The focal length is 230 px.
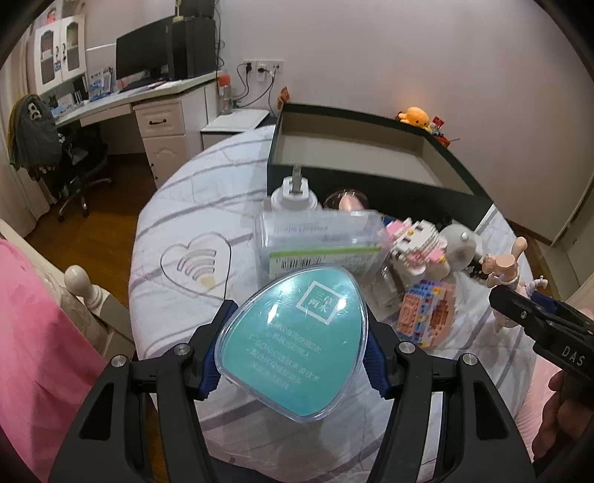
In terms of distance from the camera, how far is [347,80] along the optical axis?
1072 millimetres

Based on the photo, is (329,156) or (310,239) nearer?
(310,239)

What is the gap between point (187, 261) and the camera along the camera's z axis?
7.06 inches

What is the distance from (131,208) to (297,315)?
1585 millimetres

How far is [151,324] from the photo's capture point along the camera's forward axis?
5.60 inches

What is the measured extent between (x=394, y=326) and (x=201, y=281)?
0.504ft

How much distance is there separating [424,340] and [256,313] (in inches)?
4.74

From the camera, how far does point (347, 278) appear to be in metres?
0.10

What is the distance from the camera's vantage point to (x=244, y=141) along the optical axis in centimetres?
33.6

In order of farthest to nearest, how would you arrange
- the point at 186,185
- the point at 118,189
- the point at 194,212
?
the point at 118,189 → the point at 186,185 → the point at 194,212

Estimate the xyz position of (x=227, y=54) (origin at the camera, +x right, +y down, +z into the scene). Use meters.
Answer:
(-0.395, -1.172, 1.008)

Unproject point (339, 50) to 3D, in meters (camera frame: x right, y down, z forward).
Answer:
(0.275, -1.110, 0.934)

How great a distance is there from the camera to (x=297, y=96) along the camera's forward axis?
119.5 cm

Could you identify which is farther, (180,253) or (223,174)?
(223,174)

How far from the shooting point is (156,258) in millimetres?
178

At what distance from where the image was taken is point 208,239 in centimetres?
19.6

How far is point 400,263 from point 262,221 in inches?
3.92

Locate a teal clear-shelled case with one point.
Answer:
[297,342]
